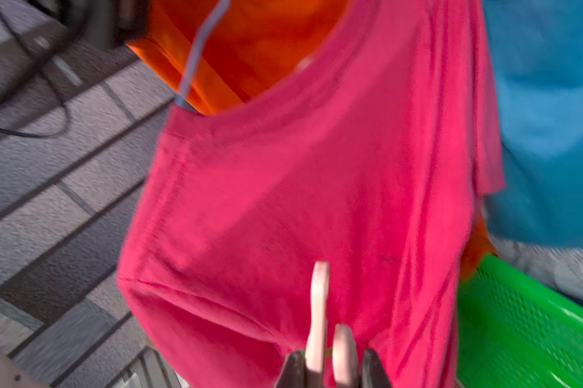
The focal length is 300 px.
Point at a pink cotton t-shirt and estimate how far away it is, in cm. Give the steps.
Location: (345, 171)
Opposite edges: (157, 148), (473, 216)
Span in the image = √((473 - 157)² + (216 - 148)²) = 323 px
True span ≈ 25.2 cm
Distance from the camera = focal length × true span / span in the image = 300 × 25.2 / 323 = 23.4 cm
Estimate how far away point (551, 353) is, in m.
0.34
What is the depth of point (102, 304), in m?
0.58
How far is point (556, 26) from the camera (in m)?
0.22
